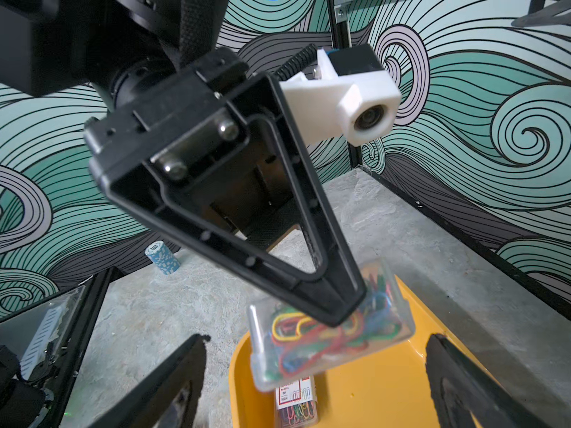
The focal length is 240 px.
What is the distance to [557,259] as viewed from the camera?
30.4 centimetres

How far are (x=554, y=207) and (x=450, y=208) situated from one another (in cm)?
17.0

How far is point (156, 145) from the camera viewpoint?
0.262 ft

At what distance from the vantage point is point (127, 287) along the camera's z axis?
59.2cm

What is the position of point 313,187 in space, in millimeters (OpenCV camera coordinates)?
(10, -8, 80)

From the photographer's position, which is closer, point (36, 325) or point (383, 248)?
point (383, 248)

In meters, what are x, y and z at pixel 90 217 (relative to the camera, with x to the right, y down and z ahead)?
(-0.455, 0.007, 0.623)

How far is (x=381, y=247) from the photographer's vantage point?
0.46 meters

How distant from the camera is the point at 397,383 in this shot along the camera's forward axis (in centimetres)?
29.2

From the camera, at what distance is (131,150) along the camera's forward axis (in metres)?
0.08

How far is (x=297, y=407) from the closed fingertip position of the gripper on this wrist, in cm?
26.0

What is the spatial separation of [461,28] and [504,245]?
32.8 cm

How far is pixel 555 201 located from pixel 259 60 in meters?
0.61

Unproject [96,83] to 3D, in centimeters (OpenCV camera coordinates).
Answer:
(-9.9, -6.5, 13.9)

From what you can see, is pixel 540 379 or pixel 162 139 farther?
pixel 540 379

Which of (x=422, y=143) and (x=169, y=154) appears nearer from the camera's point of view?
(x=169, y=154)

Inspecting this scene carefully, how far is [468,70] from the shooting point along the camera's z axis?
328mm

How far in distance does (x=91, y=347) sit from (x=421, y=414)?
56.5 centimetres

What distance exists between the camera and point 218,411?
34.0 cm

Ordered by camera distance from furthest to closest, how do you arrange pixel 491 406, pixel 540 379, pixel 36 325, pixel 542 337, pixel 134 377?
1. pixel 36 325
2. pixel 134 377
3. pixel 542 337
4. pixel 540 379
5. pixel 491 406

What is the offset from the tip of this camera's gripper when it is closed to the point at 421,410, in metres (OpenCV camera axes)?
(0.147, 0.163, 0.170)

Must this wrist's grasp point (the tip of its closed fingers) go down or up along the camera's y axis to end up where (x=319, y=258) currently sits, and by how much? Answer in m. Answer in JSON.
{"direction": "up", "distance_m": 0.037}

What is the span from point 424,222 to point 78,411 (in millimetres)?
660

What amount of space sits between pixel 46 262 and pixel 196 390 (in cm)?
76.4

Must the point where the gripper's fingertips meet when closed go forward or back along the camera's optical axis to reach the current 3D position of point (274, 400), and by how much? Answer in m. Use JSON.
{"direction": "forward", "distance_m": 0.222}

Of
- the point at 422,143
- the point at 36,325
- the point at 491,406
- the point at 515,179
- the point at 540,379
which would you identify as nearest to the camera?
the point at 491,406

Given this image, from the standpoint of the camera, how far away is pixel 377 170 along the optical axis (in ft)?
2.14
